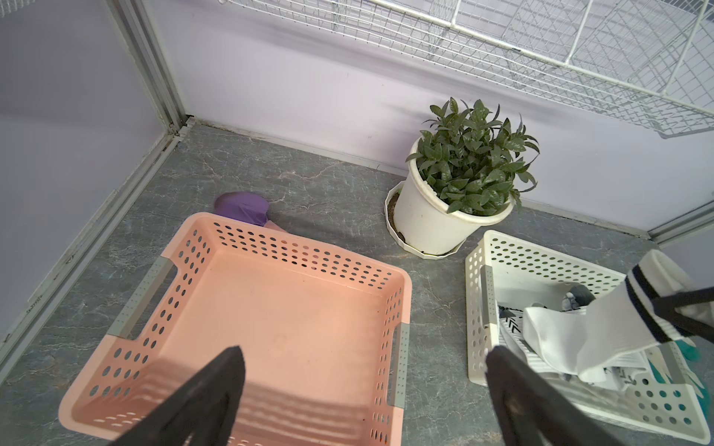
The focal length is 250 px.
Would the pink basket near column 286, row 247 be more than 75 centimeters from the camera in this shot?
No.

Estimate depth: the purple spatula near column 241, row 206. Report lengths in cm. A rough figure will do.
41 centimeters.

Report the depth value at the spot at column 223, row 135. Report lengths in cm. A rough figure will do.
51 centimeters.

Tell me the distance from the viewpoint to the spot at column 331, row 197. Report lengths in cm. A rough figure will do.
48 centimeters.

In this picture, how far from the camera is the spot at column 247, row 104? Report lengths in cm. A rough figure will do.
50 centimeters.

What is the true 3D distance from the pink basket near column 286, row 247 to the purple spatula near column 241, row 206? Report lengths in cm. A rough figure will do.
13 centimeters.

